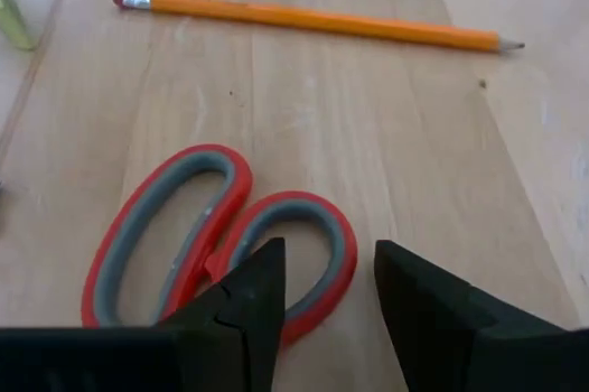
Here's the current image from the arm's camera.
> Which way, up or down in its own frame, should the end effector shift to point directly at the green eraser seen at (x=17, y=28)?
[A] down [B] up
B
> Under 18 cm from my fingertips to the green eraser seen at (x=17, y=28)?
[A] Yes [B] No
A
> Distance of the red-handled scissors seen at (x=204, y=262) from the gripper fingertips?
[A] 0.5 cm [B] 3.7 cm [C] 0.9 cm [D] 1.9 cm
B
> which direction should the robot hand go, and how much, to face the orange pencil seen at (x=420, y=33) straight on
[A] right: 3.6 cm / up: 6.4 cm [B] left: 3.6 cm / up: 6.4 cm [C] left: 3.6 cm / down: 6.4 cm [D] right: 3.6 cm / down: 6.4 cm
A
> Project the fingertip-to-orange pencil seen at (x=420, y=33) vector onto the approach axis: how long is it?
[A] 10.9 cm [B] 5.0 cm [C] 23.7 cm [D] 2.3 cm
B
